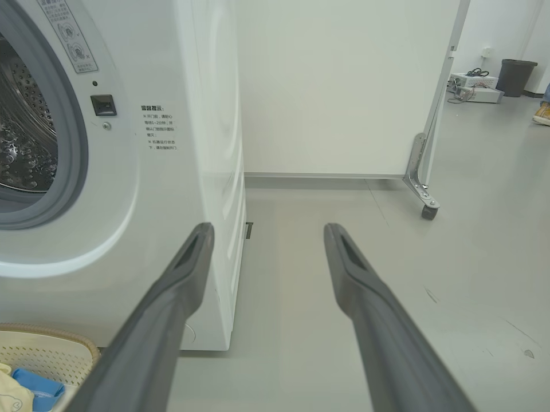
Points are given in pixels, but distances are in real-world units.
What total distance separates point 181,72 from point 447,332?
0.702 metres

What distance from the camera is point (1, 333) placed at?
409 mm

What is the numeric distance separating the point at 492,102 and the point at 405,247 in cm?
241.1

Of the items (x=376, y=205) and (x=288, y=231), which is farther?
(x=376, y=205)

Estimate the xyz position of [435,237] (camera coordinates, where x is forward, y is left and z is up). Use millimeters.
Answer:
(895, -499, -98)

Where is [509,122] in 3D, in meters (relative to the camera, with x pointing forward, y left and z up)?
(2.005, -1.602, 0.575)

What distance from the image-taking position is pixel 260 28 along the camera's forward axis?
81.5 centimetres

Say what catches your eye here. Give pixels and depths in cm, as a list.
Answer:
- dark bin (514, 77): 261.1 cm
- caster (427, 209): 95.7 cm
- basket (5, 349): 42.2 cm

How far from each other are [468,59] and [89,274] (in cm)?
364.5

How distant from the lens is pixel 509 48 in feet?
9.186

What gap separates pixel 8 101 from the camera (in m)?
0.608

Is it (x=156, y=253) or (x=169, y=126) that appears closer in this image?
(x=169, y=126)

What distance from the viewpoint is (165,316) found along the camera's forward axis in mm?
69

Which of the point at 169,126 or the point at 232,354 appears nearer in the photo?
the point at 169,126

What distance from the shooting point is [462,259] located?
2.658 ft

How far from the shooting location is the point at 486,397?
0.490 m

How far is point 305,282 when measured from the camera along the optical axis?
71.9cm

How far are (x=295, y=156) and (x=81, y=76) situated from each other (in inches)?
31.19
